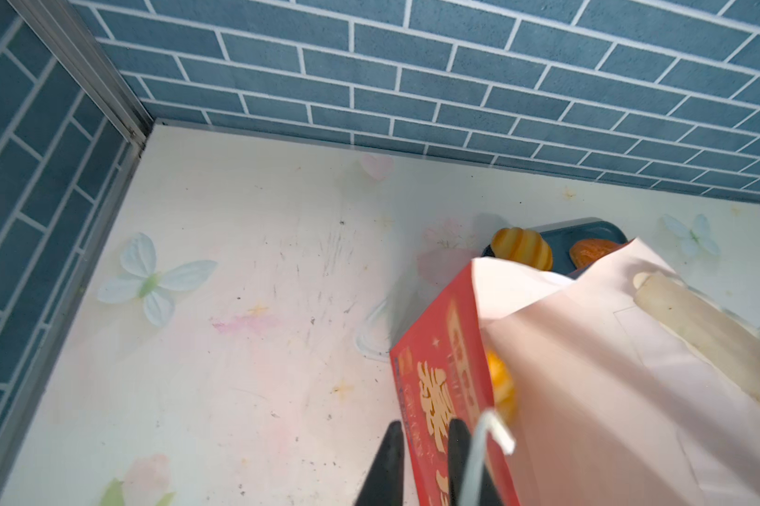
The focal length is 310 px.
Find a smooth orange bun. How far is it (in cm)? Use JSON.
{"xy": [517, 244], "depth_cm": 43.1}
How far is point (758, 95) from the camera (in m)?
0.441
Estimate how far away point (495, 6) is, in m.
0.335
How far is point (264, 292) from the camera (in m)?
0.392
